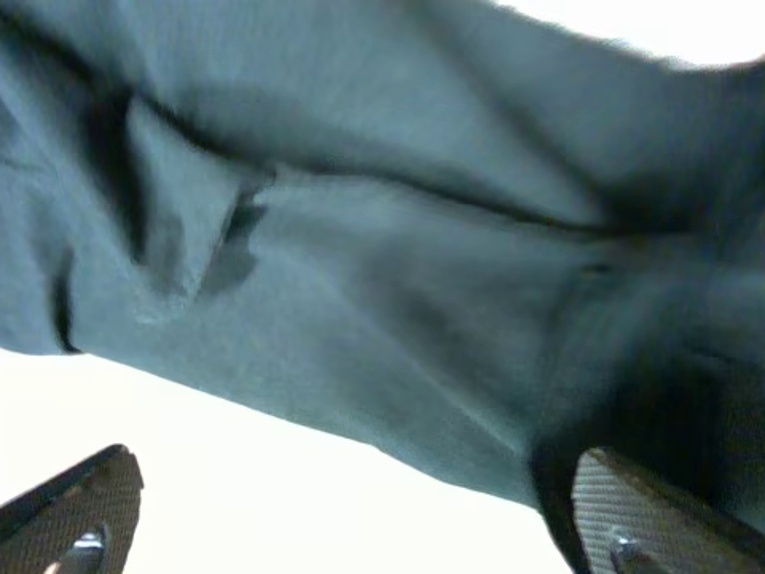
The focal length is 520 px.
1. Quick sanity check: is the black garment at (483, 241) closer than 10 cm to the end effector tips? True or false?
True
